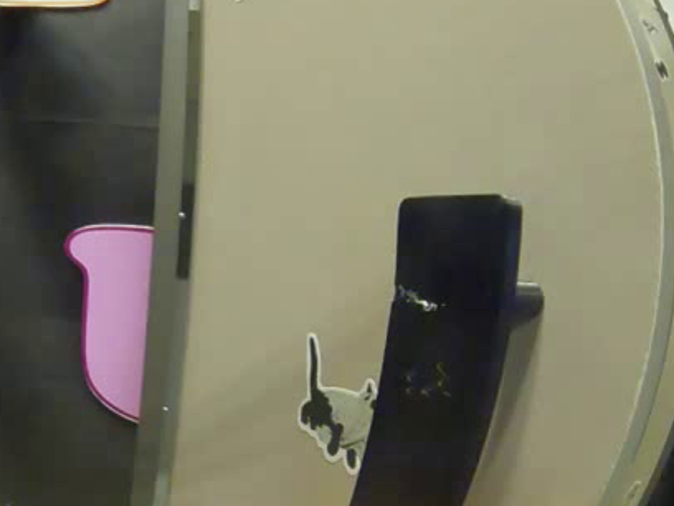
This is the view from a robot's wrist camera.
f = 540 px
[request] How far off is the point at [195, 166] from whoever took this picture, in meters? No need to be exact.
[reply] approximately 0.30 m
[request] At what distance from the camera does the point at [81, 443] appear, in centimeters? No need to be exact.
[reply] approximately 58 cm
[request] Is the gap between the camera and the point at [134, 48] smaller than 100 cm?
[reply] yes
